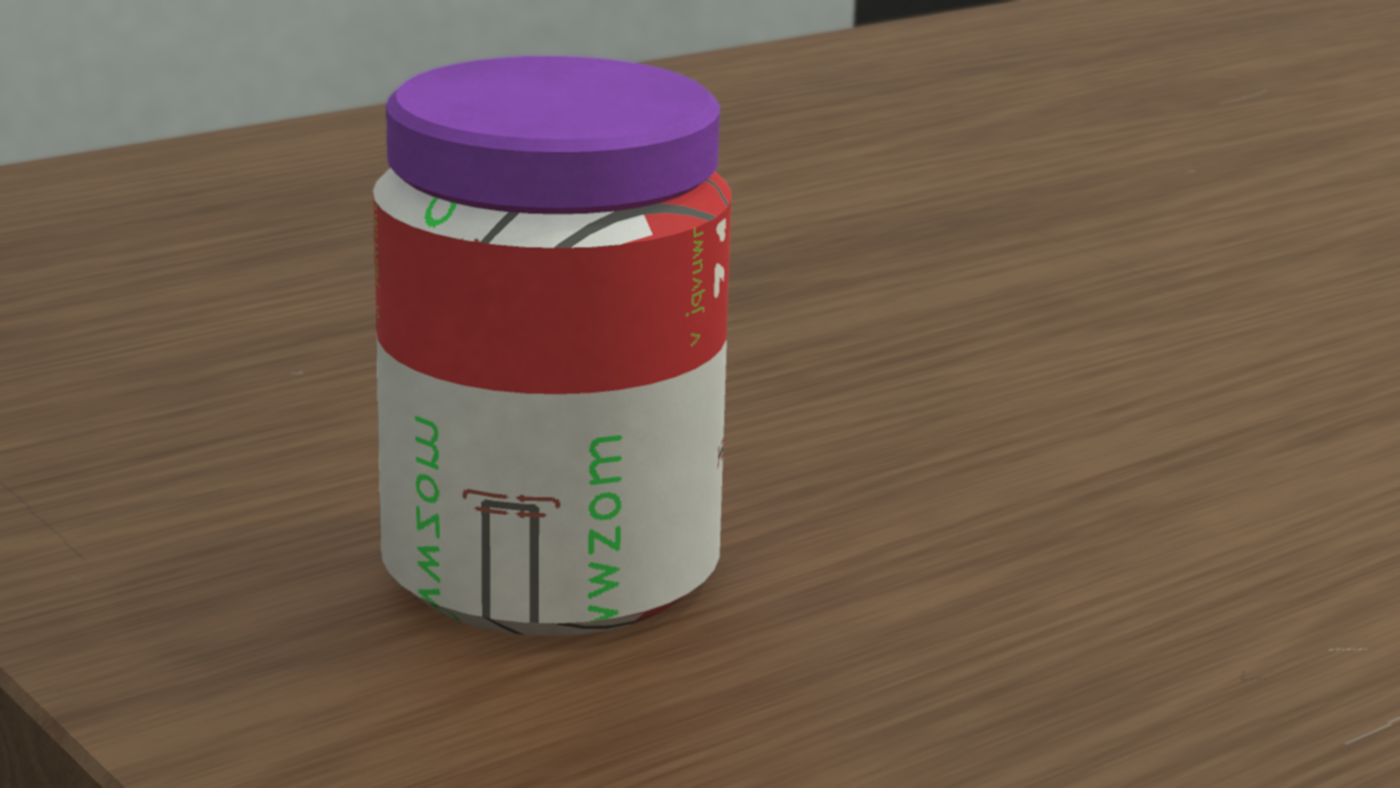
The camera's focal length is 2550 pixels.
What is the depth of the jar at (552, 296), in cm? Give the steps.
Physical size ≈ 12.1 cm
Edge pixels: (552, 56), (552, 635)
Size in the image = 635 − 56 = 579 px
Distance from the camera = focal length × physical size / size in the image = 2550 × 12.1 / 579 = 53.3 cm
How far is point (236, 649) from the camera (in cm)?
51.3
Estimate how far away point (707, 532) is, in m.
0.531
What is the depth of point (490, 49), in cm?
389.6
